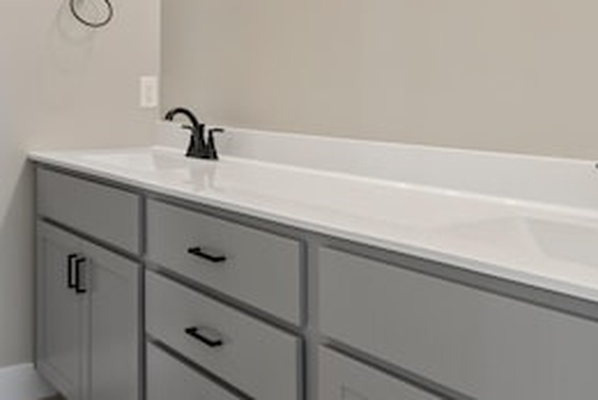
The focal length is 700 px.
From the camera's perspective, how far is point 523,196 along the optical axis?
1.67 metres

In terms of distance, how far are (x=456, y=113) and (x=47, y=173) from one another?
132cm

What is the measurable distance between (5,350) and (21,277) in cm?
26

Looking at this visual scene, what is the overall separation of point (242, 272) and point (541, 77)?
76 centimetres

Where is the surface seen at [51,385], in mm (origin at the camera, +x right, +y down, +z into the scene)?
(-852, 639, 2403)

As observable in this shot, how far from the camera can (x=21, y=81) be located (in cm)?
234

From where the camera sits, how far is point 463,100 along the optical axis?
5.82ft

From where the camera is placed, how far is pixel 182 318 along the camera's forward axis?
1704 millimetres

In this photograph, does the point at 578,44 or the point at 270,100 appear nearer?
the point at 578,44

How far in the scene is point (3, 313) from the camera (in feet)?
7.93

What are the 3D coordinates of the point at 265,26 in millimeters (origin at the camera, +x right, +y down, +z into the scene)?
(-108, -557, 2246)

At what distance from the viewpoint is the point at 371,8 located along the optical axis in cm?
194

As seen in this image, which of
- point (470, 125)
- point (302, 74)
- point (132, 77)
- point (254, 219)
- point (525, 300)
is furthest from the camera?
point (132, 77)

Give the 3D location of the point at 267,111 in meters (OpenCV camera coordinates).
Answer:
(-0.10, -0.28, 2.27)

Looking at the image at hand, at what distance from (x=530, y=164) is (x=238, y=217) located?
632 mm

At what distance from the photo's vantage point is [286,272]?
1412 mm

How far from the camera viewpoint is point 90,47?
2502 millimetres

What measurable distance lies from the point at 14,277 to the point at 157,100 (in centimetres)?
87

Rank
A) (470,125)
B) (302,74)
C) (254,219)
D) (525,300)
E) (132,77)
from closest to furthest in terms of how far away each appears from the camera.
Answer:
(525,300), (254,219), (470,125), (302,74), (132,77)

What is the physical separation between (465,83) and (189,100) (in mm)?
1146

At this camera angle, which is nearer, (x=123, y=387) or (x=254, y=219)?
(x=254, y=219)

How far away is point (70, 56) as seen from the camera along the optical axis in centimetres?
245
